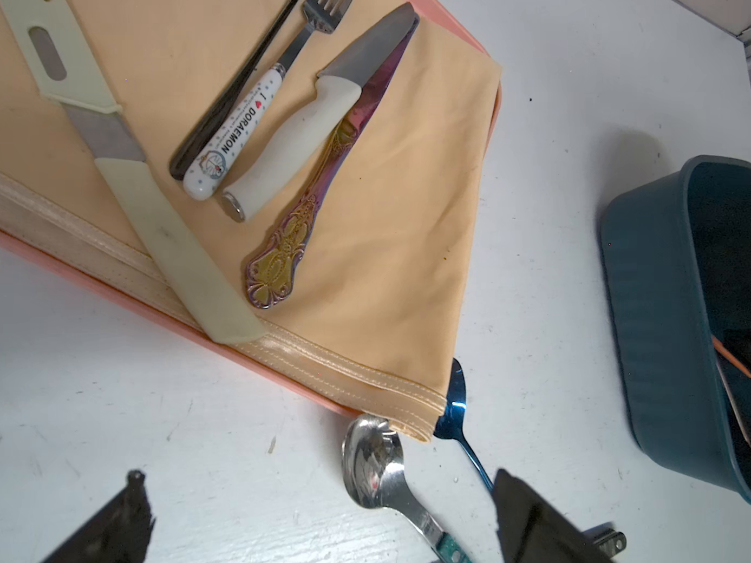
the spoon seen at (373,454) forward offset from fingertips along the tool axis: 0.07 m
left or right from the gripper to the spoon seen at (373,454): right
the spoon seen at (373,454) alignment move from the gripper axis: right 0.03 m, then down 0.07 m
